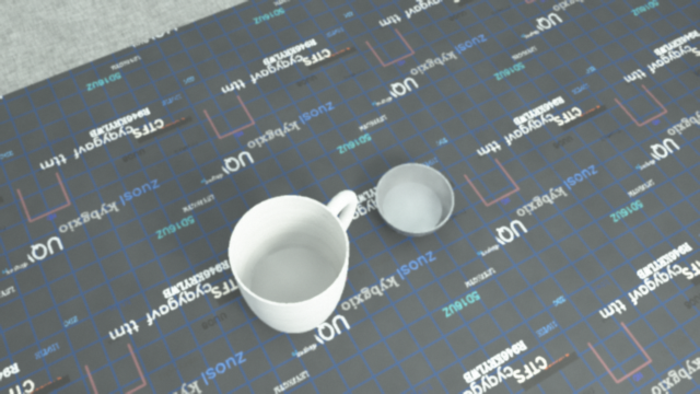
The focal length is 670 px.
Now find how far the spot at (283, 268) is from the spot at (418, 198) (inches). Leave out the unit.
5
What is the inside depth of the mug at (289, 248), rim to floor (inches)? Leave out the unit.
3
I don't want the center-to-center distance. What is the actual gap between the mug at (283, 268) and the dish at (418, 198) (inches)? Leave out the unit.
1
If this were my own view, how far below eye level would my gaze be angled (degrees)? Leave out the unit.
62
